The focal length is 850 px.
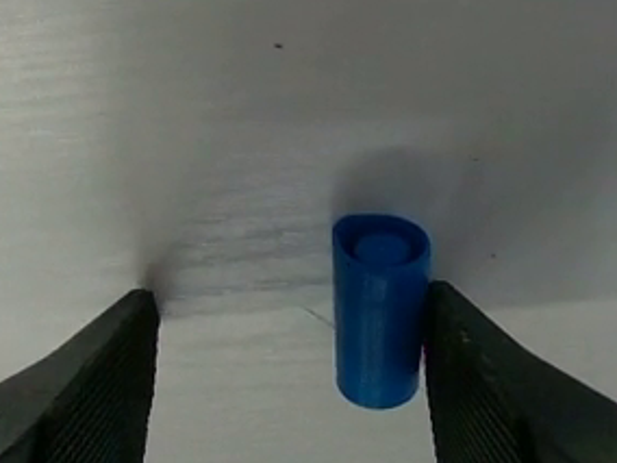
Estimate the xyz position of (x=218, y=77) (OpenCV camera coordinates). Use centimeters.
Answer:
(-1.4, -2.4, 12.9)

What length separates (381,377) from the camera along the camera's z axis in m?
0.145

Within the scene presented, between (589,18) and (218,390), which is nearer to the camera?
(589,18)

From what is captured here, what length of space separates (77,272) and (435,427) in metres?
0.067

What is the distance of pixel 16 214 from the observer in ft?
0.466

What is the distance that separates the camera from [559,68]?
0.129 m

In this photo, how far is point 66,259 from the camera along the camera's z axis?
0.148 metres

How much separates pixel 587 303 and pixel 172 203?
0.077 metres

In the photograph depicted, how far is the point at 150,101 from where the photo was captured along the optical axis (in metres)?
0.131

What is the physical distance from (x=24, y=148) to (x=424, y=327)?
71 millimetres

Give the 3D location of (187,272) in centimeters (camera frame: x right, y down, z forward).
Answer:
(-2.1, 0.7, 15.0)

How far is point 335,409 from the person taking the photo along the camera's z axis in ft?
0.559

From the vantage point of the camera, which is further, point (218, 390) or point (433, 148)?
point (218, 390)

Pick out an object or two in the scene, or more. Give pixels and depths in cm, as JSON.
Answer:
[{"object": "blue pen cap", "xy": [381, 309], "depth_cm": 13.6}]

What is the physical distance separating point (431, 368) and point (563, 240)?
1.38 inches

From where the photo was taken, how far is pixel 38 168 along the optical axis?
13.7 cm

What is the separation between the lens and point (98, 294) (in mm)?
152

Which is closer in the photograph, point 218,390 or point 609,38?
point 609,38
